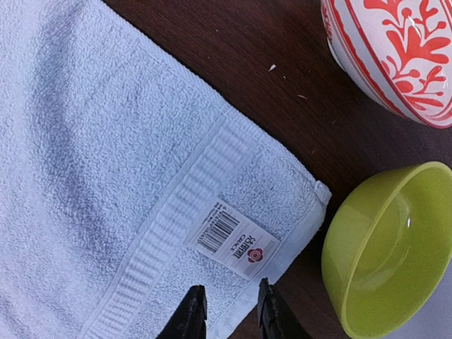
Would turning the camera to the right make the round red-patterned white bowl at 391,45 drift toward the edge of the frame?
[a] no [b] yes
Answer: a
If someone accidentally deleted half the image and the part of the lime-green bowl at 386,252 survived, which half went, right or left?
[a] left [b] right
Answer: a
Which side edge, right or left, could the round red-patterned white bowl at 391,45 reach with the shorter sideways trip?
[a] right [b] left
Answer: a
